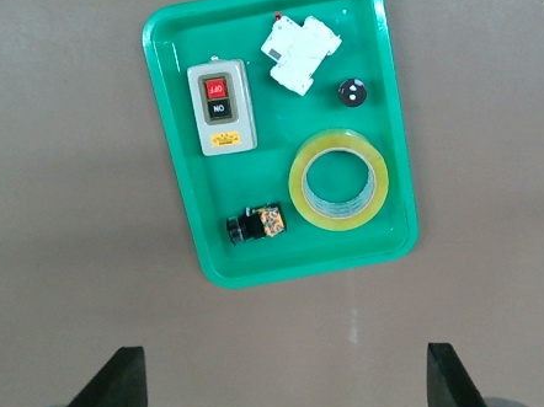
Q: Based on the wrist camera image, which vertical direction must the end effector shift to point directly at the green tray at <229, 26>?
up
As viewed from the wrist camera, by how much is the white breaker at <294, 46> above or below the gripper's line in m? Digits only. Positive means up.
+0.168
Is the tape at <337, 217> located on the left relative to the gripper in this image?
no
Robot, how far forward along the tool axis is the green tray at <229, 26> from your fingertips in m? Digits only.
0.390
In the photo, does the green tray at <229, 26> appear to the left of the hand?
yes
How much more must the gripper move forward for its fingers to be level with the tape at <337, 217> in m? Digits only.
0.380
